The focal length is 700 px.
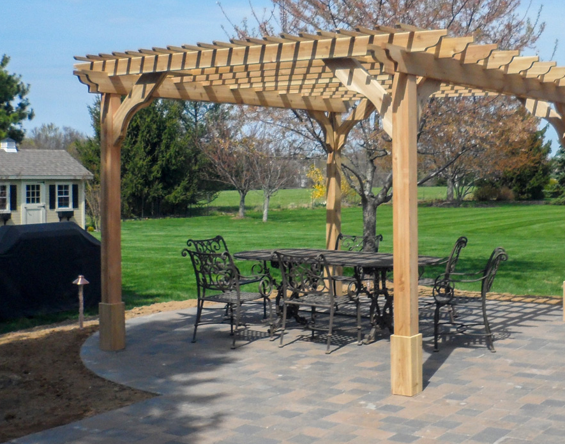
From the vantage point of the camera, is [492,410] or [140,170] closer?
[492,410]

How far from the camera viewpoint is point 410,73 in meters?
5.51

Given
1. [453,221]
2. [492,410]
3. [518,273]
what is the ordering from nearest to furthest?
1. [492,410]
2. [518,273]
3. [453,221]

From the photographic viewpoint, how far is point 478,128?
396 inches

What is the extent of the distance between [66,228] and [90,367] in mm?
3520

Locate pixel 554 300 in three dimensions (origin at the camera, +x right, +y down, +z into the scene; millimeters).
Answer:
(3893, 1117, 10078)

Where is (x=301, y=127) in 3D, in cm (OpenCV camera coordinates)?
(31, -153, 1138)

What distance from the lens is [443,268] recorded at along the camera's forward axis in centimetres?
1382

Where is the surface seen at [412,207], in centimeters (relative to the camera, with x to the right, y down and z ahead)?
(104, -12, 564)

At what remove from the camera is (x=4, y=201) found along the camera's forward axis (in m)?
25.8

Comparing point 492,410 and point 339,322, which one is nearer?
point 492,410

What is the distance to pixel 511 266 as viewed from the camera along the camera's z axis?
45.7 ft

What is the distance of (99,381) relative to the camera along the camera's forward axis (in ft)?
19.7

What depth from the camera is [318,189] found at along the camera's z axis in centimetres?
3110

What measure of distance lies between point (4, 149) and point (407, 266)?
82.8 ft

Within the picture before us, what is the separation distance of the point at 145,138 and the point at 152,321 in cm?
2264

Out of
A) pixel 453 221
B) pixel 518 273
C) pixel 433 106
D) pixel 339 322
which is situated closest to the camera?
pixel 339 322

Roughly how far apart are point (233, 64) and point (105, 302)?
9.09ft

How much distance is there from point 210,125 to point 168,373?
17.2 m

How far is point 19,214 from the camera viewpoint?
26.1 meters

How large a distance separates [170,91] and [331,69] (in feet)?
8.67

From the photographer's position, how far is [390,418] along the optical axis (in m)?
4.93

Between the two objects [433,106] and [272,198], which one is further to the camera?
[272,198]
